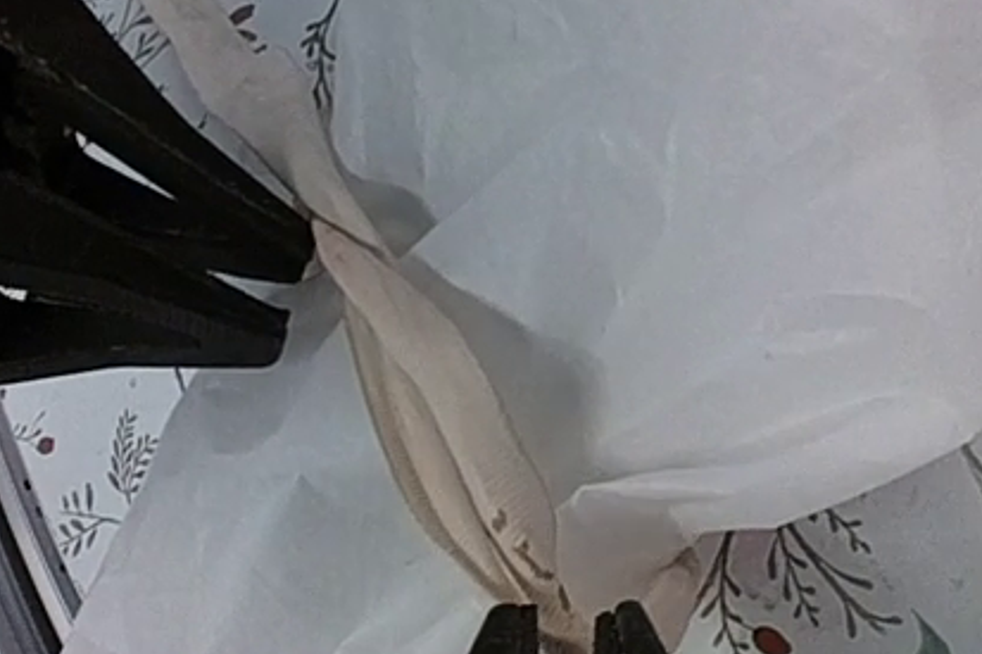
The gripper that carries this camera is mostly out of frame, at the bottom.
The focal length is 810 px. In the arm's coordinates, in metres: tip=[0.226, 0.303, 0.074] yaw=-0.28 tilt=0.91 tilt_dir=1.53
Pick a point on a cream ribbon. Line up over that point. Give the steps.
Cream ribbon: pixel (467, 479)
Where the gripper would land: (661, 604)
Error right in the picture ≈ -0.021 m
Error up in the picture ≈ 0.022 m
Picture right, in the arm's axes = (cos(yaw), sin(yaw)) = (cos(-0.28), sin(-0.28)) = (0.961, -0.276)
Picture up, in the arm's axes = (-sin(yaw), cos(yaw)) = (0.276, 0.961)
Move = error right * picture right + error up * picture up = -0.021 * (0.961, -0.276) + 0.022 * (0.276, 0.961) = (-0.014, 0.027) m
Target = tip + move = (0.226, 0.303) + (-0.014, 0.027) = (0.212, 0.330) m
Length of the move = sqrt((-0.014)^2 + 0.027^2) = 0.030 m
Lined up to begin with (within 0.02 m)? 0.030 >= 0.02, so no
